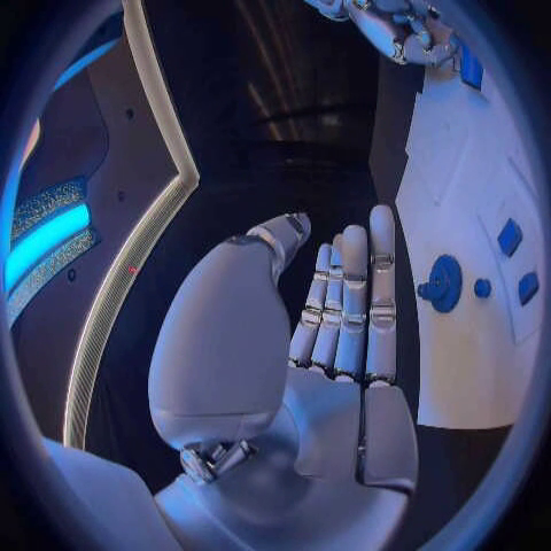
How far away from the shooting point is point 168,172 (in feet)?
4.064

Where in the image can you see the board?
(460, 356)

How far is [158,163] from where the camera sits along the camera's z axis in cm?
115.5

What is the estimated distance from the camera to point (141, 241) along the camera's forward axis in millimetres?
1051

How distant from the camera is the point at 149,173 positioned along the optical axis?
1095 mm

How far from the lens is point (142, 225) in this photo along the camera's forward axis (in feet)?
3.486
